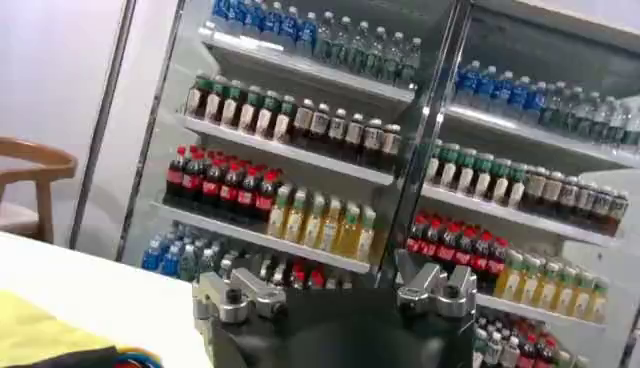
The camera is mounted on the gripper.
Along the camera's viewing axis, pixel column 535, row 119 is 1.33 m out.
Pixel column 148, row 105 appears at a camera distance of 1.83 m.
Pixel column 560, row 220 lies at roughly 1.34 m from the camera.
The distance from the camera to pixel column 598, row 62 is 1.29 m.
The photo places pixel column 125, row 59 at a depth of 1.82 m.
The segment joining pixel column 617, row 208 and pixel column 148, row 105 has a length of 2.28 m.
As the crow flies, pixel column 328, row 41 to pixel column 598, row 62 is 1.07 m.
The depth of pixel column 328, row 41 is 1.29 m.
